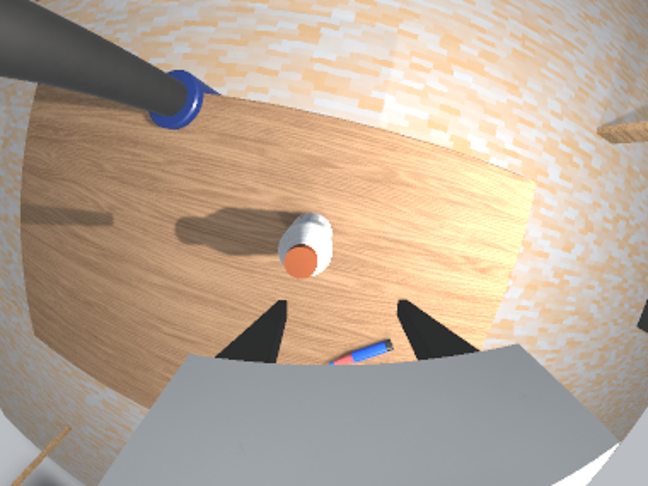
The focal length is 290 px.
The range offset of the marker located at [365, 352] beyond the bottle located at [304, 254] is 0.161 m.
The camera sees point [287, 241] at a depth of 0.284 m.
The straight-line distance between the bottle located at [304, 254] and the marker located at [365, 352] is 0.238 m.
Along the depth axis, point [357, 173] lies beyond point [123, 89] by 0.163 m.
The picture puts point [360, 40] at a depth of 0.944 m.
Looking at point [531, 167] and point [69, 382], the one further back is point [69, 382].
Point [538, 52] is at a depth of 0.899 m.
